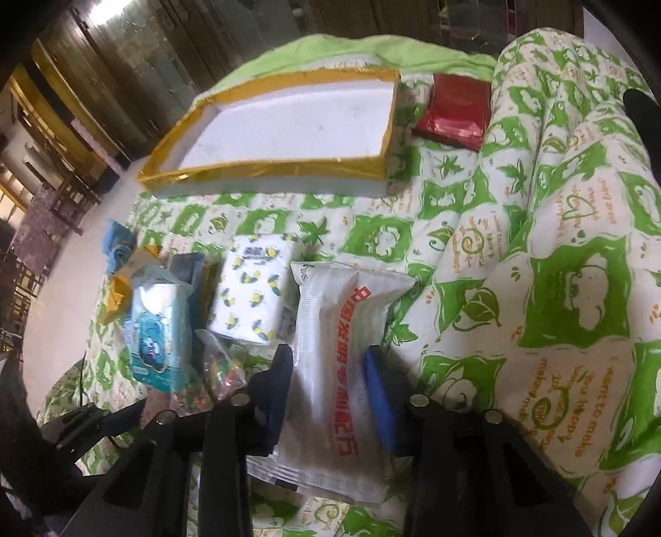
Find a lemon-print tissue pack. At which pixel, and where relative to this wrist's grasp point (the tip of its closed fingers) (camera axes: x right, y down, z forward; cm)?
(252, 298), offset (-4.6, -2.9, 2.0)

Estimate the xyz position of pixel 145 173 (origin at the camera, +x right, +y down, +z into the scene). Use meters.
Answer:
(-0.224, -0.138, 0.232)

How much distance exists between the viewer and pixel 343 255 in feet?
0.55

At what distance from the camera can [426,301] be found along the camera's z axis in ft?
0.38

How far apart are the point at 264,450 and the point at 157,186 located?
11.15 inches

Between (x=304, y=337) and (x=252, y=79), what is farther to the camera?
(x=252, y=79)

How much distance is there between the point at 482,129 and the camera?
0.17 meters

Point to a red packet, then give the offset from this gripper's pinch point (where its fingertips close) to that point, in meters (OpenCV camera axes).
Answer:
[455, 112], offset (0.123, -0.204, 0.051)

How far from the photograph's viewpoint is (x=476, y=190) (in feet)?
0.40

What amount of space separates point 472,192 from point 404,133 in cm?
11.4

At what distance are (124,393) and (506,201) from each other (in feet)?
1.08

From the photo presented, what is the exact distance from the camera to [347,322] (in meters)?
0.11

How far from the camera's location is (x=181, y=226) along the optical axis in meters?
0.22

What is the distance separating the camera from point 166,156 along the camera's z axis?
0.841ft

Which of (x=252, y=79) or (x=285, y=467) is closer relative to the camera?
(x=285, y=467)

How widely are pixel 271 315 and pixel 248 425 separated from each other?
79 mm

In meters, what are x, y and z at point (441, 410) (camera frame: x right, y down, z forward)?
(0.036, 0.040, 0.067)

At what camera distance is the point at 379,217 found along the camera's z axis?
0.572 feet
